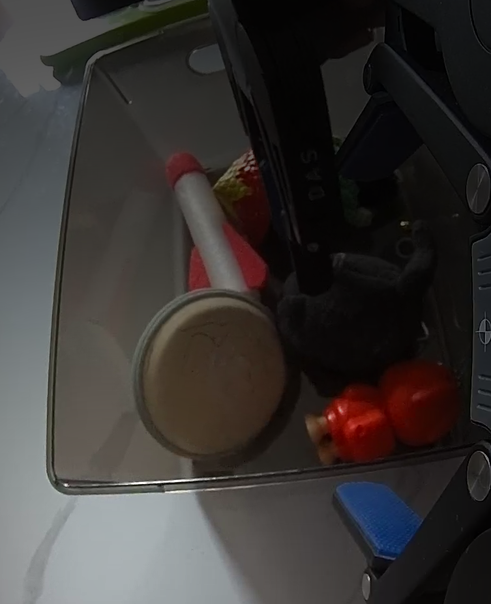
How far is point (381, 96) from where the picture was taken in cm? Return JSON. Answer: {"answer_cm": 9.5}
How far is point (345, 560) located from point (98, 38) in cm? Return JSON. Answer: {"answer_cm": 62.1}
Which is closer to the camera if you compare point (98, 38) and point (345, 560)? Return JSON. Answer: {"answer": "point (345, 560)"}
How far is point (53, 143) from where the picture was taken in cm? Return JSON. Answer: {"answer_cm": 50.9}
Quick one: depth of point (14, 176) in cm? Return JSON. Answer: {"answer_cm": 51.1}
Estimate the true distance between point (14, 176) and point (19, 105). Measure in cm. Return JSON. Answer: {"answer_cm": 13.9}
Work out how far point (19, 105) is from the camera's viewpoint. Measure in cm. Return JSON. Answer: {"answer_cm": 57.2}
